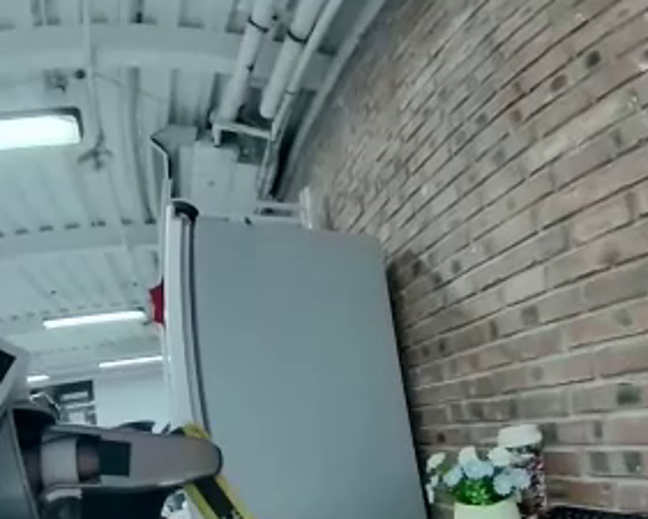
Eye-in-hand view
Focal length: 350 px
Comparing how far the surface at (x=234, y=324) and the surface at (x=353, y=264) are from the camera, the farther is the surface at (x=353, y=264).
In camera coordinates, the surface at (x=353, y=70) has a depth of 1538 millimeters.
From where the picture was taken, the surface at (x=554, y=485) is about 445 millimeters away.
